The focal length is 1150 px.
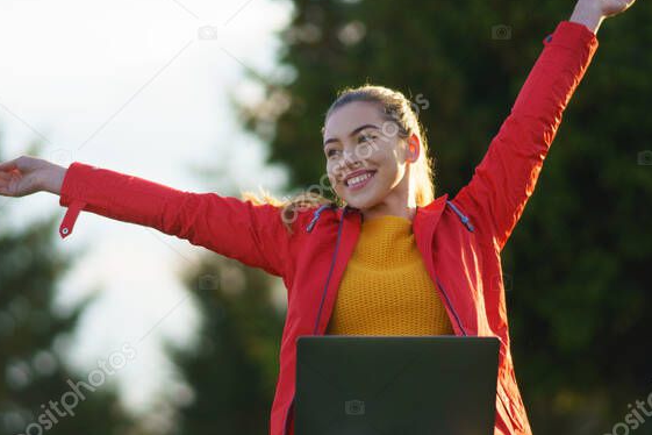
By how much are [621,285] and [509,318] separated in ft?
3.40

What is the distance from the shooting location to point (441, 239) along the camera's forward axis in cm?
377

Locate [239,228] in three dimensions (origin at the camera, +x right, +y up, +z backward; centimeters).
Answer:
(-29, -4, -391)

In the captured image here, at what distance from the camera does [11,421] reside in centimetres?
2318

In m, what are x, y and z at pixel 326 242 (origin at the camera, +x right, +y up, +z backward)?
(0.00, -0.08, -3.83)

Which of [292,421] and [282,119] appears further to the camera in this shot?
[282,119]

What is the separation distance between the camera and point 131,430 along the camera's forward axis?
1040 inches

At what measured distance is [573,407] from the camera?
13971mm

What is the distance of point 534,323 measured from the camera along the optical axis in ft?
32.9

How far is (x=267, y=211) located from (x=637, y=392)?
25.8 feet

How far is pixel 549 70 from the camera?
4023 millimetres

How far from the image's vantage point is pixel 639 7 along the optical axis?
9344 mm

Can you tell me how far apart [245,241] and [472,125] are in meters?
6.02

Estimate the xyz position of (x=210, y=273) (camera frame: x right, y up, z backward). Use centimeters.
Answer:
(-220, -108, -2180)

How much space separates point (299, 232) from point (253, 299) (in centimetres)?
1863

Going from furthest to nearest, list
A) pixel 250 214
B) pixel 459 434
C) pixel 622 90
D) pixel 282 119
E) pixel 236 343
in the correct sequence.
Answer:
pixel 236 343, pixel 282 119, pixel 622 90, pixel 250 214, pixel 459 434

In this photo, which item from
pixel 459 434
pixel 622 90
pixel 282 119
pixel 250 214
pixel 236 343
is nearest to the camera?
pixel 459 434

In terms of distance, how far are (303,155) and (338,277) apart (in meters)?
6.90

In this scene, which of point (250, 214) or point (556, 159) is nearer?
point (250, 214)

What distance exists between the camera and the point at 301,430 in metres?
3.31

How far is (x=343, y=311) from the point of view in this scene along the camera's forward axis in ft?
12.1

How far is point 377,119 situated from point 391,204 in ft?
0.98

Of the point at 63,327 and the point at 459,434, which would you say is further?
the point at 63,327
